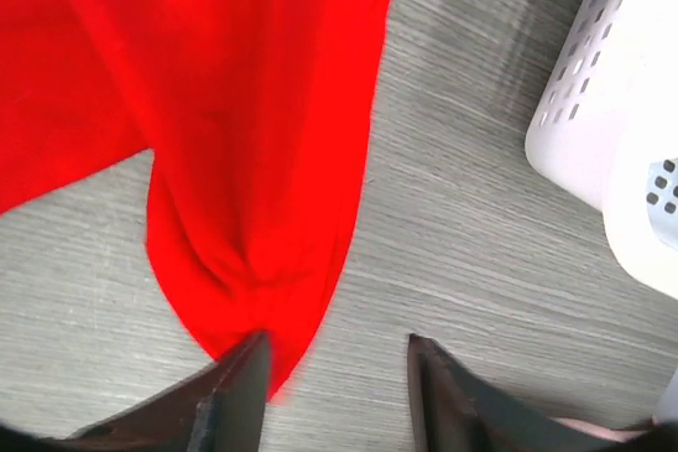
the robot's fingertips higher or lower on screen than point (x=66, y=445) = Higher
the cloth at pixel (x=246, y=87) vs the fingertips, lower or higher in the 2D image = Higher
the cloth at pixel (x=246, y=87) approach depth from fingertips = 10.2 cm
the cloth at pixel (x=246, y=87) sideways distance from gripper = 3.8 cm to the left
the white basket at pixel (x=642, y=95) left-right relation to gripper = Right
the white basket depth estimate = 13.4 cm
